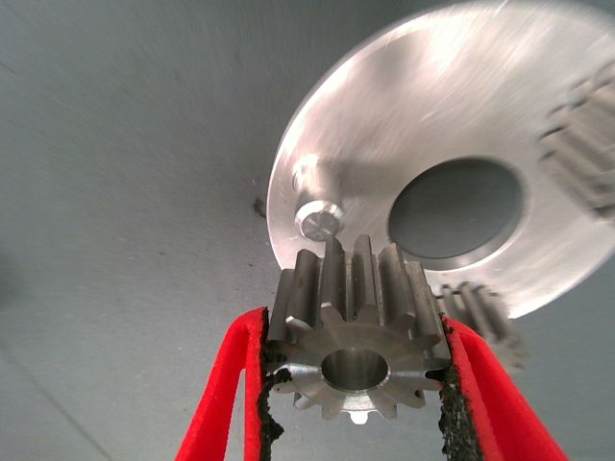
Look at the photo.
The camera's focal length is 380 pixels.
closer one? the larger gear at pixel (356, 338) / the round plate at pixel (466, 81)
larger gear
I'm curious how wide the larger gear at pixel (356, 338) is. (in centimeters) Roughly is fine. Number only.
4
